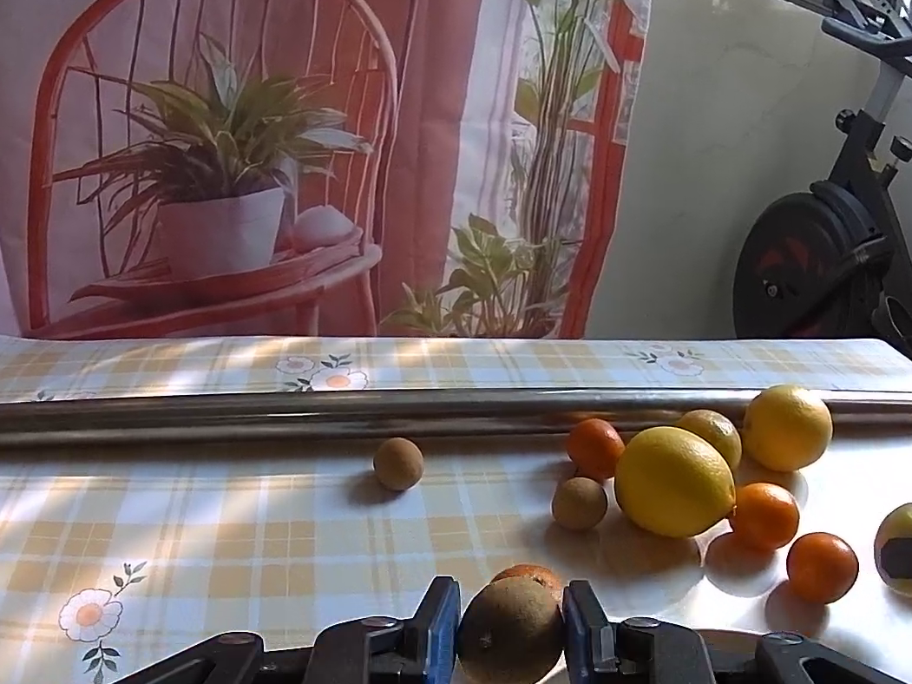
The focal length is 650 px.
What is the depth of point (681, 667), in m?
0.088
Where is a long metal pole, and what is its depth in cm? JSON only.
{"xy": [362, 414], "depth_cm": 35.8}
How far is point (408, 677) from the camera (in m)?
0.099
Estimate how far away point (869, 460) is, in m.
0.425
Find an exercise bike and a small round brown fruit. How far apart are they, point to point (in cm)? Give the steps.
Exercise bike: at (824, 266), depth ≈ 119.4 cm
Small round brown fruit: at (400, 457), depth ≈ 33.1 cm
Gap across the image ≈ 80.1 cm
Depth gap = 119.4 - 33.1 = 86.3 cm
Total distance = √(gap across the image² + depth gap²) = √(80.1² + 86.3²) = 117.7 cm
